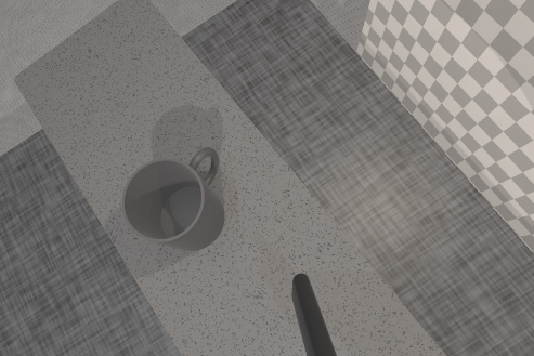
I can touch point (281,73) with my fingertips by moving 4.0 inches right, 2.3 inches up and 16.9 inches forward.
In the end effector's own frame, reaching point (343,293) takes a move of 6.4 inches right, 7.2 inches down and 10.1 inches forward.
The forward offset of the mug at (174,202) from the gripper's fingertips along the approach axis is 13.6 inches.
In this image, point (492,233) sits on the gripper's right.
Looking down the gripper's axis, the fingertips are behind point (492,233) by 10.6 inches.
